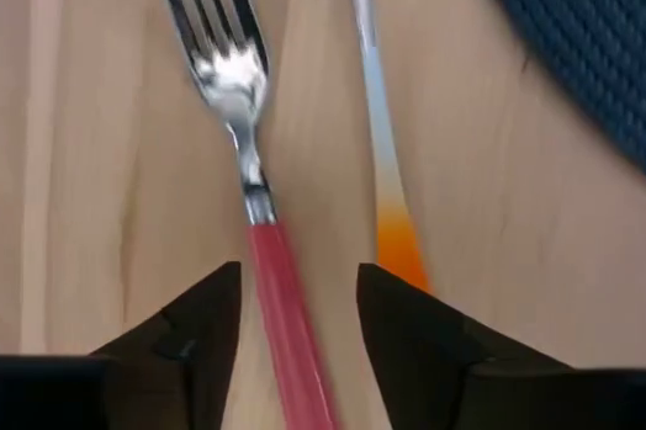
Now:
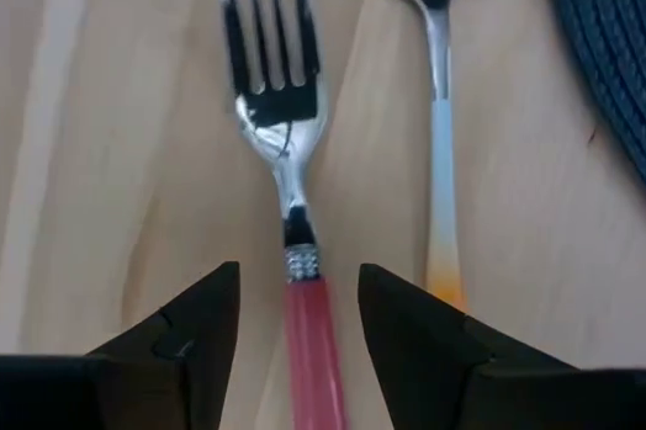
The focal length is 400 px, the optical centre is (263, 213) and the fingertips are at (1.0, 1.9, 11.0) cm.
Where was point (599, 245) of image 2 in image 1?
[543, 172]
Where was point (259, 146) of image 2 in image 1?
[215, 112]
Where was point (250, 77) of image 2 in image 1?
[200, 47]
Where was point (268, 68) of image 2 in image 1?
[212, 37]
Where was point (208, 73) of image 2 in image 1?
[167, 49]
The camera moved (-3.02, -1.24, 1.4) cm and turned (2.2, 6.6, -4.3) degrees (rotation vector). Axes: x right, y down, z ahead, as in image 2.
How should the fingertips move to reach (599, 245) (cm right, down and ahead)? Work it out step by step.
In image 1: (543, 172)
Lens distortion: small
With the camera's turn undone = (543, 172) rotated by (-2.2, -6.6, 4.3) degrees = (480, 208)
Parallax in x = 480 - 599 = -119 px
Pixels from centre = 480 - 263 = 217 px
Depth = (focal length * move right - pixels from centre * move ahead) / parallax = (400 * (-3.02) - 217 * 1.4) / (-119) = (-1208 - 303.8) / (-119) = -1511.8 / (-119) = 12.7 cm
Right of the camera = (x - centre x) * depth / focal length = (599 - 263) * 12.7 / 400 = 10.7 cm
Down from the camera = (y - centre y) * depth / focal length = (245 - 213) * 12.7 / 400 = 1.0 cm
From the fingertips = (right, down, depth) - fingertips = (10.7, 1.0, 12.7) - (1.0, 1.9, 11.0) = (9.7, -0.9, 1.7) cm
If I closed now, would that point be between the fingertips? no
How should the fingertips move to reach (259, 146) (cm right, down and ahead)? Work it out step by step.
In image 1: (215, 112)
Lens distortion: small
With the camera's turn undone = (215, 112) rotated by (-2.2, -6.6, 4.3) degrees = (175, 121)
Parallax in x = 175 - 259 = -84 px
Pixels from centre = 175 - 263 = -88 px
Depth = (focal length * move right - pixels from centre * move ahead) / parallax = (400 * (-3.02) - (-88) * 1.4) / (-84) = (-1208 - (-123.2)) / (-84) = -1084.8 / (-84) = 12.9 cm
Right of the camera = (x - centre x) * depth / focal length = (259 - 263) * 12.9 / 400 = -0.1 cm
Down from the camera = (y - centre y) * depth / focal length = (146 - 213) * 12.9 / 400 = -2.2 cm
From the fingertips = (right, down, depth) - fingertips = (-0.1, -2.2, 12.9) - (1.0, 1.9, 11.0) = (-1.1, -4.1, 1.9) cm
If I closed now, would that point be between the fingertips? no
